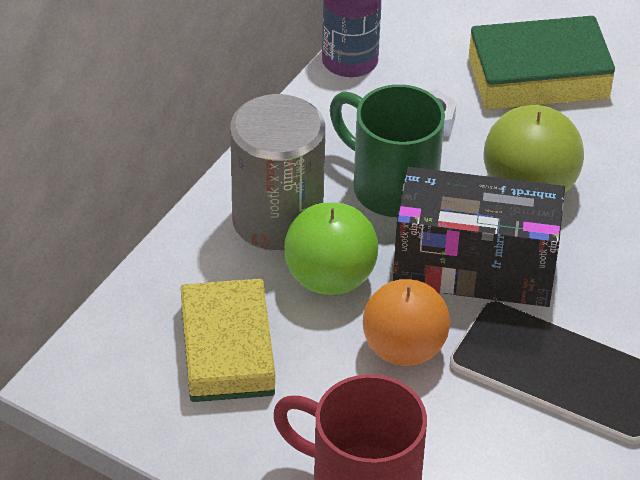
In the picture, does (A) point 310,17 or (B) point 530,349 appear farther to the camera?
(A) point 310,17

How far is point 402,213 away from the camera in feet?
4.99

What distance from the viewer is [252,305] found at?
4.985ft

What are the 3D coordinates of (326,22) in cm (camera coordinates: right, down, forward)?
(0.6, -18.8, 171.2)

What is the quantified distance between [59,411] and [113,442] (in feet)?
0.17

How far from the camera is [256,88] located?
2237 mm

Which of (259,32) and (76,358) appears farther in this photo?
(259,32)

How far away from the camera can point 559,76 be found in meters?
1.70

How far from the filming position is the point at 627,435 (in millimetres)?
1462

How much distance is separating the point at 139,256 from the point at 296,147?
0.547 ft

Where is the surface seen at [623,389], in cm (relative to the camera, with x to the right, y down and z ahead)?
(22.8, 11.2, 149.2)

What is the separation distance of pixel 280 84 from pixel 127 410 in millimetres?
872

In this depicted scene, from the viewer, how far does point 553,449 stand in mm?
1462

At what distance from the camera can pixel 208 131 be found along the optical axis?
7.124 ft

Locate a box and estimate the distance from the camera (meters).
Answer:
(479,235), 1.512 meters

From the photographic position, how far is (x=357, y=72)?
1737 mm

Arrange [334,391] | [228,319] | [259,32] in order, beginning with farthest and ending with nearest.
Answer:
1. [259,32]
2. [228,319]
3. [334,391]

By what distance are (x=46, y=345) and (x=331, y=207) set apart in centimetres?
24.4

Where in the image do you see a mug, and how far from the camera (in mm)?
(387, 157), 1576 mm
